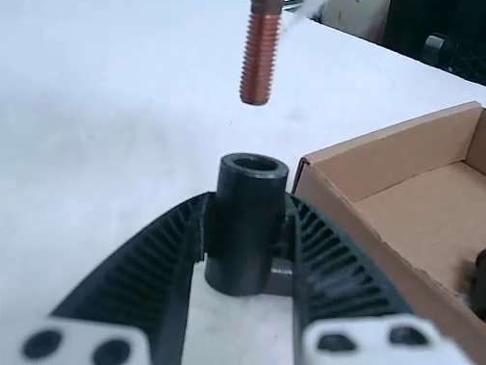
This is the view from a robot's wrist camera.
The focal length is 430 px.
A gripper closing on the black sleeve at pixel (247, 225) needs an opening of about 19 mm.
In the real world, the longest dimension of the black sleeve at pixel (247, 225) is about 41 mm.
